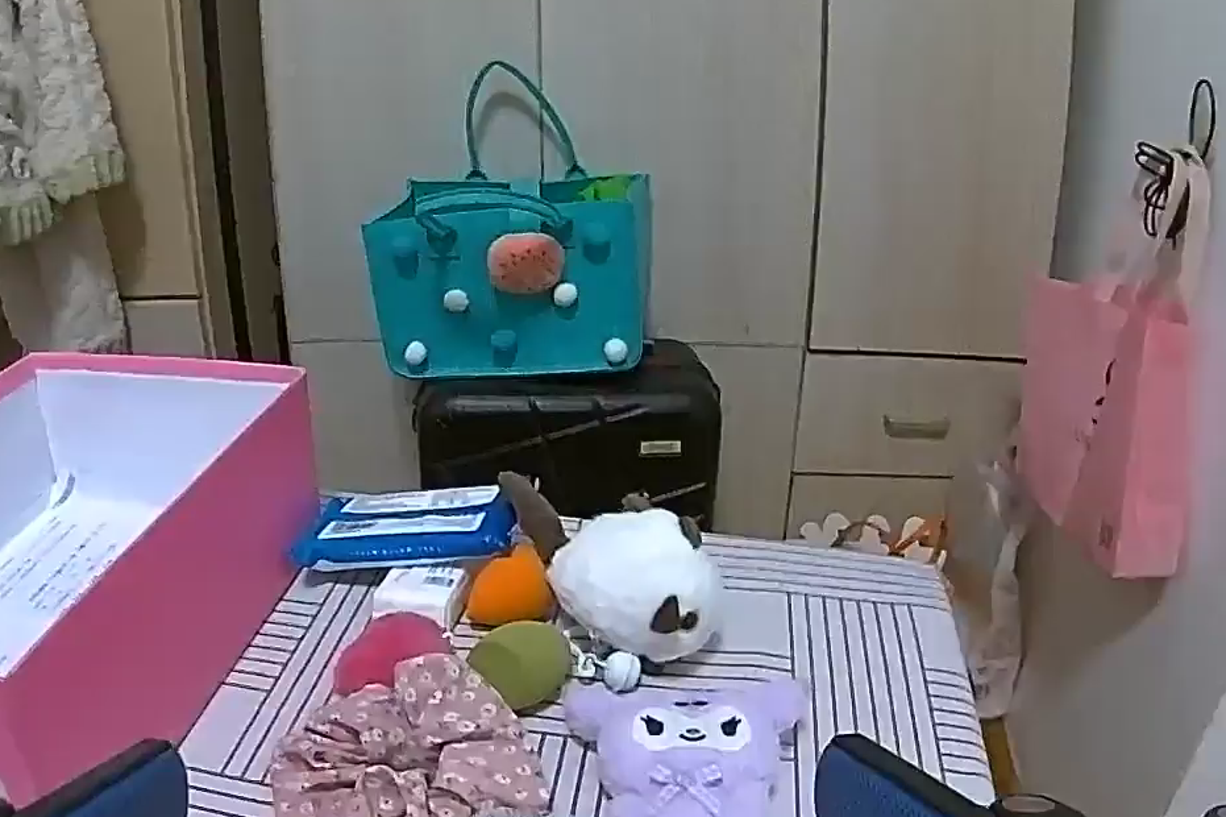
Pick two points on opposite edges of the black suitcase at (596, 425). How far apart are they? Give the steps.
Physical size ~ 34.3 cm
Opposite edges: (413, 409), (719, 437)
Size in pixels = sqrt((719 - 413)**2 + (437 - 409)**2) = 307 px
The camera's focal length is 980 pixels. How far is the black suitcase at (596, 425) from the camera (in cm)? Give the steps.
Depth = focal length * physical size / size in pixels = 980 * 34.3 / 307 = 109.5 cm
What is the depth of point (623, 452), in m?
1.085
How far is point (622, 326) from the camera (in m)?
1.049
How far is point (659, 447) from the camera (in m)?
1.080
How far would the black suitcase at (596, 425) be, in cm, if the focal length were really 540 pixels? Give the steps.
Depth = focal length * physical size / size in pixels = 540 * 34.3 / 307 = 60.3 cm
